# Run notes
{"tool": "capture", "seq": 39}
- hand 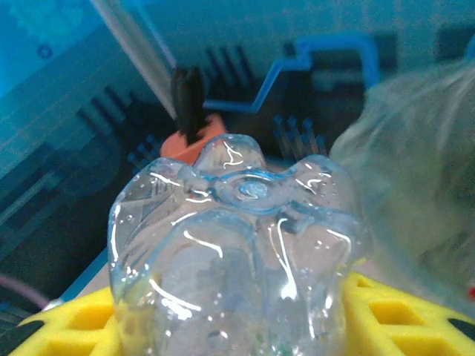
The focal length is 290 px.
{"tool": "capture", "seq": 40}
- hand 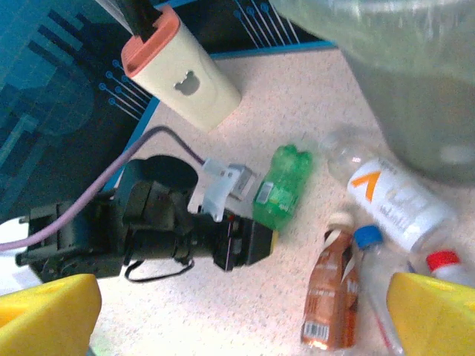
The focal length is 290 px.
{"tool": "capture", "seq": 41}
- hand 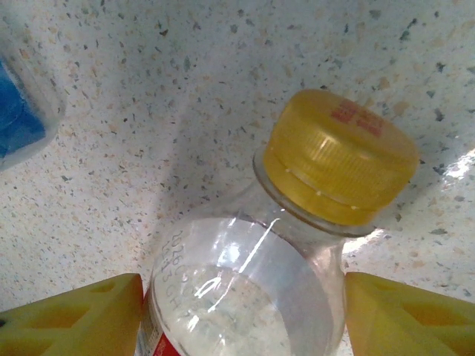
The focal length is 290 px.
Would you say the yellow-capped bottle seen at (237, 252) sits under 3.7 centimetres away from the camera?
No.
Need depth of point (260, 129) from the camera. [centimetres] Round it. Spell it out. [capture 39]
Sixty-nine centimetres.
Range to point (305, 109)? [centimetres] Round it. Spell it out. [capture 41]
Seven centimetres.
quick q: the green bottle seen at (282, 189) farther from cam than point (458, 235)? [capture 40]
Yes.
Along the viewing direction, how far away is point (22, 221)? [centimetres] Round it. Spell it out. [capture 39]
Sixty-four centimetres.
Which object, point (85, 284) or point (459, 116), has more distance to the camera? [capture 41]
Point (85, 284).
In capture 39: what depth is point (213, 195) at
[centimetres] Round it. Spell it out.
Eight centimetres.
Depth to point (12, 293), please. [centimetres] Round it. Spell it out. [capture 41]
Twenty-five centimetres.
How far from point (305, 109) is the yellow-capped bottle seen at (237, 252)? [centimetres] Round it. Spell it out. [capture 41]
Four centimetres.
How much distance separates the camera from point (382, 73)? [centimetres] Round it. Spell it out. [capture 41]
Eight centimetres.
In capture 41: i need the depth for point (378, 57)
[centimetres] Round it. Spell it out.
Eight centimetres.
